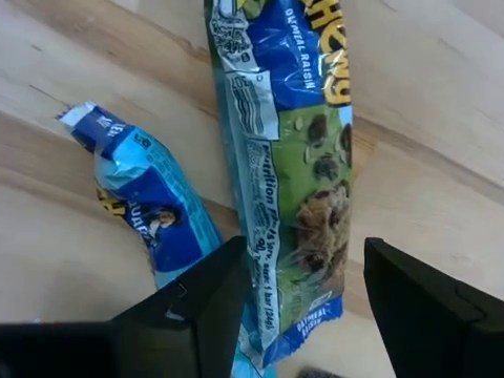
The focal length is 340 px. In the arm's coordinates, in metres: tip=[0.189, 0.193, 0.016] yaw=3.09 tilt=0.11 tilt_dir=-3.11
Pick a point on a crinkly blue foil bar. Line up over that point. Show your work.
Crinkly blue foil bar: at (293, 180)
Spot straight below the gripper: (306, 252)
Gap right in the image: about -0.005 m
Gap up in the image: about 0.028 m
Image right, in the arm's axes = (cos(yaw), sin(yaw)) = (cos(3.09), sin(3.09)) = (-0.999, 0.052)
Image up, in the arm's axes = (-sin(yaw), cos(yaw)) = (-0.052, -0.999)
Move = gap right * image right + gap up * image up = -0.005 * (-0.999, 0.052) + 0.028 * (-0.052, -0.999) = (0.004, -0.028) m
New position = tip + move = (0.189, 0.193) + (0.004, -0.028) = (0.193, 0.165) m
Length of the move = sqrt(0.004^2 + (-0.028)^2) = 0.028 m
Lined up before the move (within 0.02 m)? 0.028 >= 0.02, so no
